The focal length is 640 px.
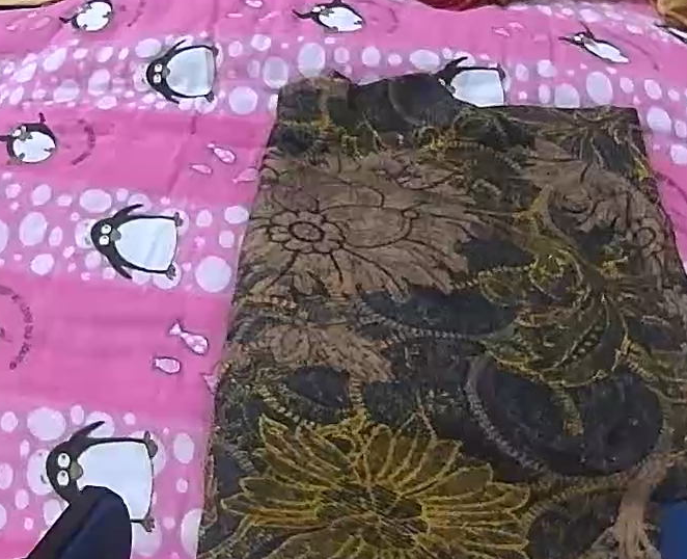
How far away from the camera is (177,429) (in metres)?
0.271

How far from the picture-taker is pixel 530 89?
0.393 metres

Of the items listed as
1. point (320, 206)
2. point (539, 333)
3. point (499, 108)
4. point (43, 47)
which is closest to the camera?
point (539, 333)

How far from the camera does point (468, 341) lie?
266 mm

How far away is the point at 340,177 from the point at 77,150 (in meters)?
0.168

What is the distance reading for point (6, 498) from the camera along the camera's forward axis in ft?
0.782

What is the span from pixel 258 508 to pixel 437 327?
0.106 meters

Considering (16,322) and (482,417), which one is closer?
(482,417)

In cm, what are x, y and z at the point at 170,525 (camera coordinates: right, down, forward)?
(-7.2, 9.9, 24.2)

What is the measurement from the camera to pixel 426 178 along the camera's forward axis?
13.62 inches

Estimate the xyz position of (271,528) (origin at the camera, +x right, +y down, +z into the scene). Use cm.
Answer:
(-2.8, 9.1, 22.4)

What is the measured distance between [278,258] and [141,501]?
12.5 cm

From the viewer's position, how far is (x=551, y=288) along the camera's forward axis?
0.286m

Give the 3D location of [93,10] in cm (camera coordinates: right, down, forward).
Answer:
(-19.2, -20.6, 43.2)

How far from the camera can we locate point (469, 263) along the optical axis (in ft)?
0.982

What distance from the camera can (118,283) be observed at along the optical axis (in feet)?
1.040

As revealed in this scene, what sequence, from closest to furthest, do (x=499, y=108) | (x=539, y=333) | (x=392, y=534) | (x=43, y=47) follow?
(x=392, y=534) → (x=539, y=333) → (x=499, y=108) → (x=43, y=47)

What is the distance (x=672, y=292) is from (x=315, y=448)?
187 mm

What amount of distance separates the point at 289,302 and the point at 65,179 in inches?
6.86

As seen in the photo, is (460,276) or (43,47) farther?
(43,47)

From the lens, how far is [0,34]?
1.424 ft

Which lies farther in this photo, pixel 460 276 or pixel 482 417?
pixel 460 276

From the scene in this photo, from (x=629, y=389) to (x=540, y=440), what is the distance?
4.6cm
